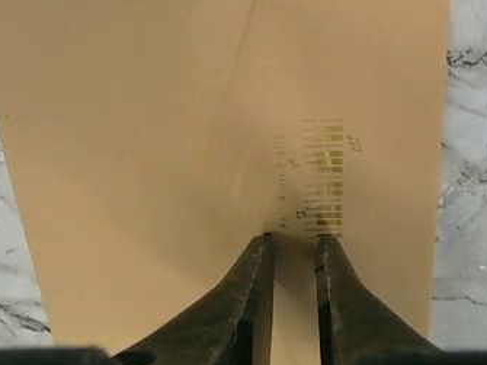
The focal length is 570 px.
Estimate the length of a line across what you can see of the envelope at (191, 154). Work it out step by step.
Real size ~ 11.0 cm
Edge pixels: (6, 154), (438, 154)
Apparent size = 438 - 6 = 432 px
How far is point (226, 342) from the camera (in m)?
0.082
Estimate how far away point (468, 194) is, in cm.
14.4
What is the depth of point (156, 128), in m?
0.140
